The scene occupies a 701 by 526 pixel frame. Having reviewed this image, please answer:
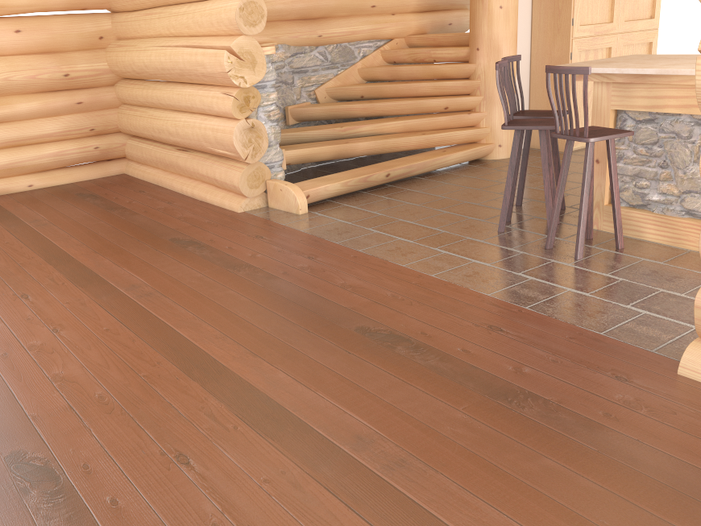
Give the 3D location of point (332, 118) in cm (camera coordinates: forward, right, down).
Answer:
(851, -22, -171)

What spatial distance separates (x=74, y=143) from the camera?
8.82 meters

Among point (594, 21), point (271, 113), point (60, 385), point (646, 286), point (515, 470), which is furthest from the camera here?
point (594, 21)

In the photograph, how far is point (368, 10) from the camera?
344 inches

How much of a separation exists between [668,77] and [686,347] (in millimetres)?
2296

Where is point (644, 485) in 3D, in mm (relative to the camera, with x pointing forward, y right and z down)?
(2681, 1098, 832)

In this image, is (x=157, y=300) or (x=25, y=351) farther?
(x=157, y=300)

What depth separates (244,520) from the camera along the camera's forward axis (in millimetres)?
2602

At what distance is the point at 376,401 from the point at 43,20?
7.15 m

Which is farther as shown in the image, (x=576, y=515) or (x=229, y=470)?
(x=229, y=470)

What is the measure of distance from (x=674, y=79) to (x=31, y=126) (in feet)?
23.0

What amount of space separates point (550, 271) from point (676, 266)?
0.83 metres

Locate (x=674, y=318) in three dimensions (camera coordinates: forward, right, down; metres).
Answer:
(4.07, 1.83, 0.31)

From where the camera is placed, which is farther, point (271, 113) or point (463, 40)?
point (463, 40)

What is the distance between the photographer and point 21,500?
9.13 ft

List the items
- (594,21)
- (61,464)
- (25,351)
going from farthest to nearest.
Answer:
(594,21) > (25,351) > (61,464)

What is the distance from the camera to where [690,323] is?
3999 mm

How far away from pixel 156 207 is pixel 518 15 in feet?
15.8

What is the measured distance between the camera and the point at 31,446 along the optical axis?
3.15m

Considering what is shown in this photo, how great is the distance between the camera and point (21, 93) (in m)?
8.37

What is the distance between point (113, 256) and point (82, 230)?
1033 millimetres

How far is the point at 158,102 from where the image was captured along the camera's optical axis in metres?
7.98

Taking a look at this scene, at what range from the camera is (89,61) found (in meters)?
8.65
